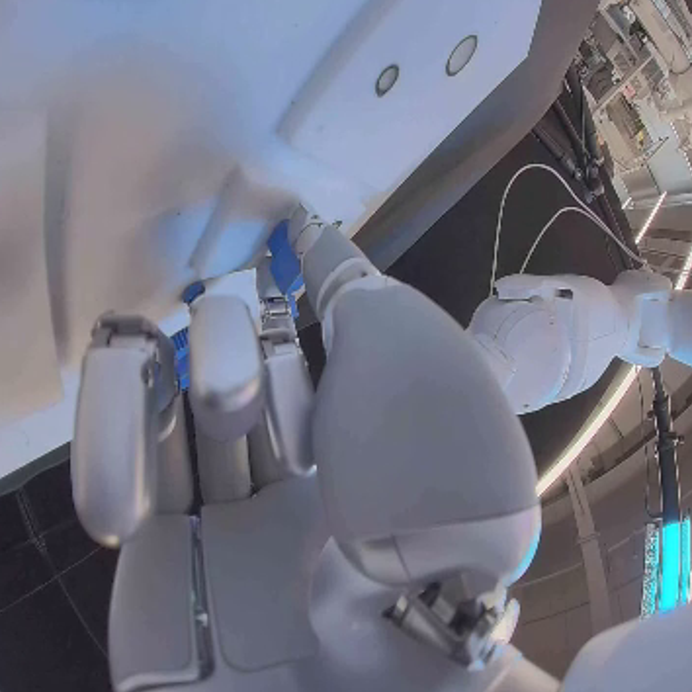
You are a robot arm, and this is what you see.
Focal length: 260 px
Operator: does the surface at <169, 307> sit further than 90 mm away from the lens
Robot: Yes.
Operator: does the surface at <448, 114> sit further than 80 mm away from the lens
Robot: Yes.
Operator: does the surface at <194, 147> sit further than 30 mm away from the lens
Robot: Yes.
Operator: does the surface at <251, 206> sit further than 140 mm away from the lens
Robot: No.
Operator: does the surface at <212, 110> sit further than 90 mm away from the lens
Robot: No.
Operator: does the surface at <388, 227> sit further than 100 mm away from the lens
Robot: Yes.
